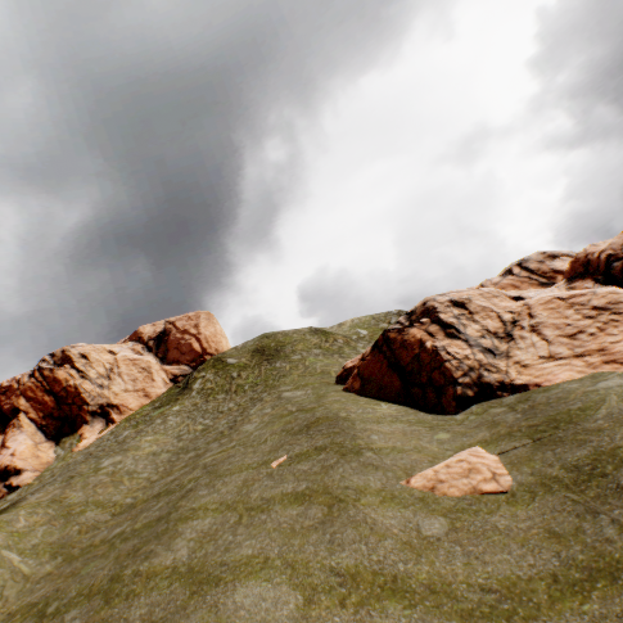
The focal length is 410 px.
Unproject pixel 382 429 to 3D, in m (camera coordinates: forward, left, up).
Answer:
(17.43, -2.95, -5.11)

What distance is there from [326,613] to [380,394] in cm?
1540

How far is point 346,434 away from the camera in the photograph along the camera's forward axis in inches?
676

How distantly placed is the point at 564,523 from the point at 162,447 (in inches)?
977

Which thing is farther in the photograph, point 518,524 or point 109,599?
point 109,599

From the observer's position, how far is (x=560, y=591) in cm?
754

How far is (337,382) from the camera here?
2891 centimetres

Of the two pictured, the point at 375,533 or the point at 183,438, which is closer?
the point at 375,533

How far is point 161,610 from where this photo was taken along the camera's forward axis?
9.38 metres

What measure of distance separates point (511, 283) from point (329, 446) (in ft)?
112

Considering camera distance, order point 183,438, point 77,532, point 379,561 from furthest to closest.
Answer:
point 183,438, point 77,532, point 379,561

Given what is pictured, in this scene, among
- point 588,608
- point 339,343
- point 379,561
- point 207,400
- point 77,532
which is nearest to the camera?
point 588,608

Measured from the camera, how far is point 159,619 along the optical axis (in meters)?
9.04

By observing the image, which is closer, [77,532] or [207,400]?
[77,532]

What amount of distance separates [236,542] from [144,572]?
9.57ft

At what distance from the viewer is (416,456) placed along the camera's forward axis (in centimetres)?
1428

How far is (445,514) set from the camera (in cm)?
1084

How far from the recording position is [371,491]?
12.4 meters

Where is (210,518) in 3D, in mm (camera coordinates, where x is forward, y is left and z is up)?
(13436, 3487, -7115)

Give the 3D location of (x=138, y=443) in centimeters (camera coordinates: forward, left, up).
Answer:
(2885, 1277, -982)

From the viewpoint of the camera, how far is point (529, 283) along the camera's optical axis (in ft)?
138

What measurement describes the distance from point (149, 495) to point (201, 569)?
1049 cm

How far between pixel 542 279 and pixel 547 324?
24383mm
